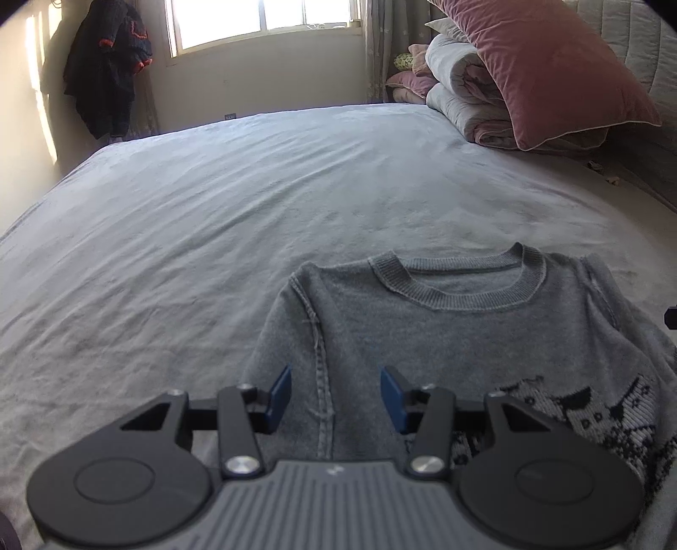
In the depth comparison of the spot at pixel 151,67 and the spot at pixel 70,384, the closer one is the spot at pixel 70,384.
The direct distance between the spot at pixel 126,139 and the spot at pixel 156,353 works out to 224 cm.
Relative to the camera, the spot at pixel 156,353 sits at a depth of 25 cm.
